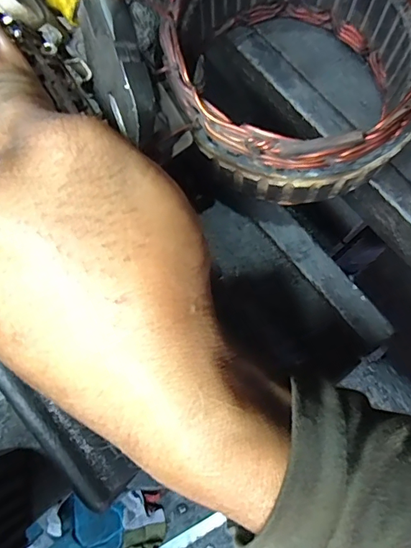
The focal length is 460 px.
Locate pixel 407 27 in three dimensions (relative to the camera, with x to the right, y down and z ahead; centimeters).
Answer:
(8.6, -10.5, 18.8)

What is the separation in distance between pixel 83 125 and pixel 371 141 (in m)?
0.106

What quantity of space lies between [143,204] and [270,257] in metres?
0.118

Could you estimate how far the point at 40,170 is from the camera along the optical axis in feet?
0.360

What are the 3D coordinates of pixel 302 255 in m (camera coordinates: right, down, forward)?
(0.046, -0.009, 0.217)

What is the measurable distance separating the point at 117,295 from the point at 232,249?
0.124 meters

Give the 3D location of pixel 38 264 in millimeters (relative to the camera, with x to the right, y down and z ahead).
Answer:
(-37, -2, 107)

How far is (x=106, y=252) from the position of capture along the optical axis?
4.21 inches

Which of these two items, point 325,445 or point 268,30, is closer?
point 325,445

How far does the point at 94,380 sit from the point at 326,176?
0.118 meters

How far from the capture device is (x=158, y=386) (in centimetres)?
10.5

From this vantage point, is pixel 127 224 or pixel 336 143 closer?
pixel 127 224

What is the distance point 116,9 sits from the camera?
14.8 centimetres

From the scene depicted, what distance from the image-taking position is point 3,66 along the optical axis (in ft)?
0.442

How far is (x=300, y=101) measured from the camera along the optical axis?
231 mm

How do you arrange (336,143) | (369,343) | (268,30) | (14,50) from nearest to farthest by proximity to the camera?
(14,50), (336,143), (369,343), (268,30)

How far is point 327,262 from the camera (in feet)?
0.704

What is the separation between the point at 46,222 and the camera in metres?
0.107

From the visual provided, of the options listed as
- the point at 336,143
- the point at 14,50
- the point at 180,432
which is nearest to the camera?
the point at 180,432

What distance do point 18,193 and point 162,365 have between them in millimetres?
51

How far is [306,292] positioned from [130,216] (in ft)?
0.418

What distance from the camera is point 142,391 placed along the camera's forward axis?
105mm

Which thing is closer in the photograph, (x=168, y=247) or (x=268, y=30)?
(x=168, y=247)
